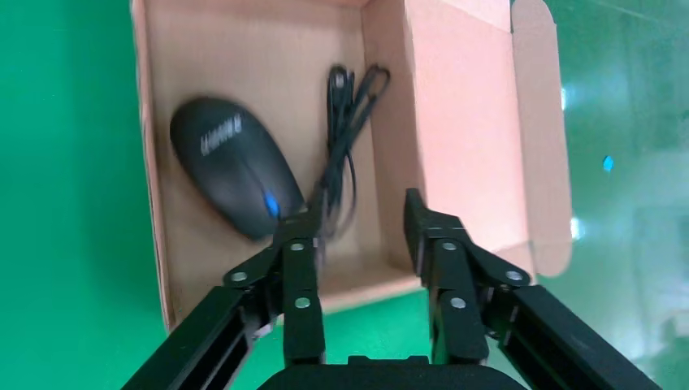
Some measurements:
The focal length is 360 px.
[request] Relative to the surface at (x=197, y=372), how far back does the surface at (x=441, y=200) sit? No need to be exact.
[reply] 233 millimeters
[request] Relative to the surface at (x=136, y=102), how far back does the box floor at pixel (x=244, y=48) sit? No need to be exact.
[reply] 35 millimeters
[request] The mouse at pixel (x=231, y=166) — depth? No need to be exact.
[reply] 239 millimeters
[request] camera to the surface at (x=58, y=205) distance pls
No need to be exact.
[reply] 209 millimeters
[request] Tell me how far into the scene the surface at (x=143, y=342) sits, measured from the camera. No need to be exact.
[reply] 228 millimeters
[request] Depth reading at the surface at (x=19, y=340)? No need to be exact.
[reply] 199 millimeters
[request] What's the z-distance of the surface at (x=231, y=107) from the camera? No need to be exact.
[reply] 246 millimeters
